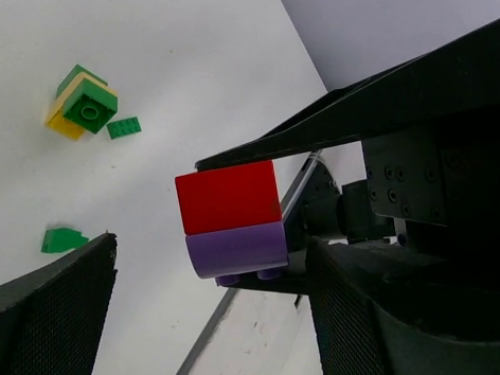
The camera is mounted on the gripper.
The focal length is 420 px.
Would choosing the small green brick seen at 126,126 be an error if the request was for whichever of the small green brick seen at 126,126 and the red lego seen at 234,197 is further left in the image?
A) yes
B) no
B

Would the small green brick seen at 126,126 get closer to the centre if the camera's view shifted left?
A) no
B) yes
B

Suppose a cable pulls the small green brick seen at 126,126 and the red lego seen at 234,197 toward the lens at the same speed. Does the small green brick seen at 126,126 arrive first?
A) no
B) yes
A

